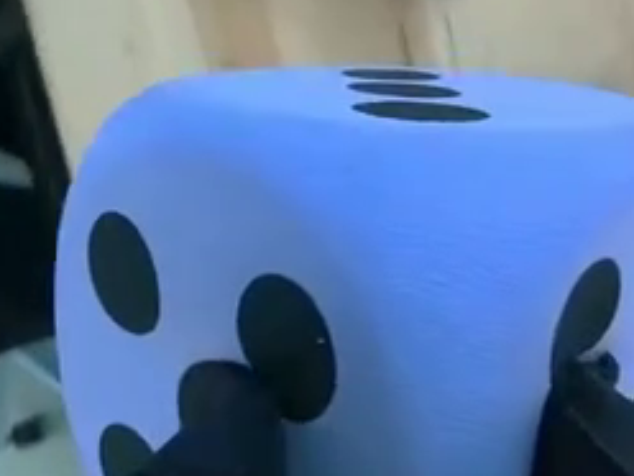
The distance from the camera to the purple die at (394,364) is 84 mm.
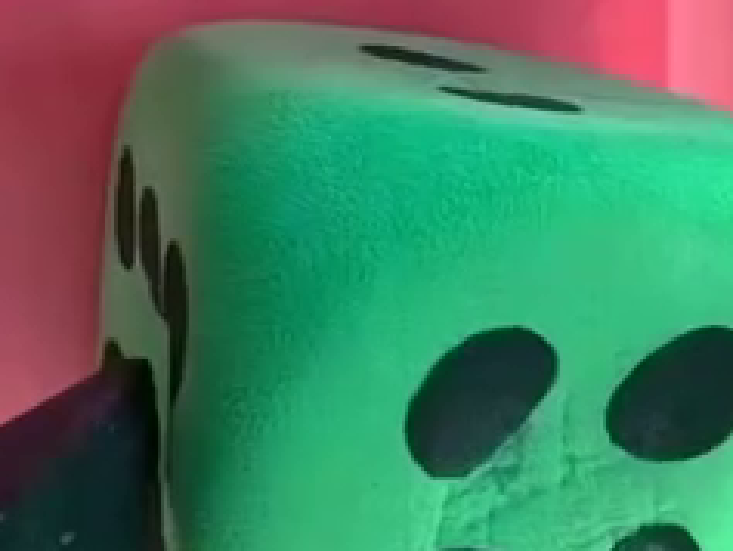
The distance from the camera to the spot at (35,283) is 159 mm.
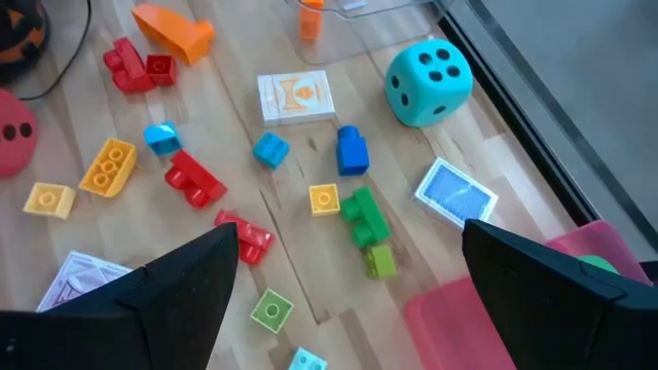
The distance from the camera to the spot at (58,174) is 378 mm.
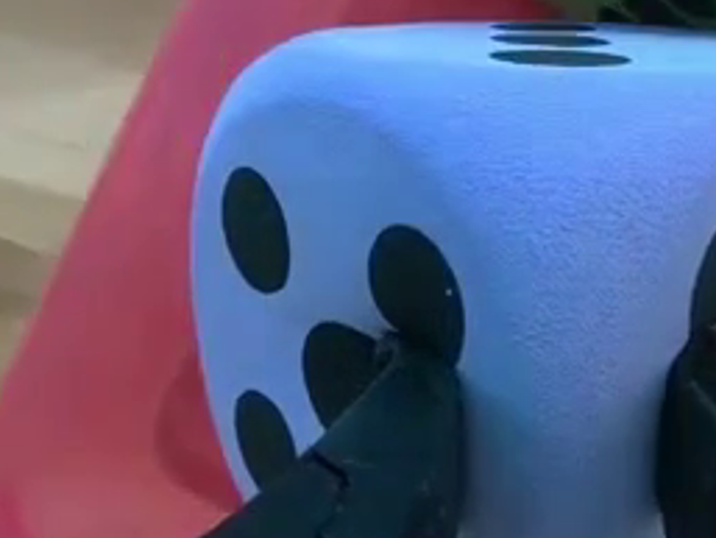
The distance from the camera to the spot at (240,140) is 108 mm.
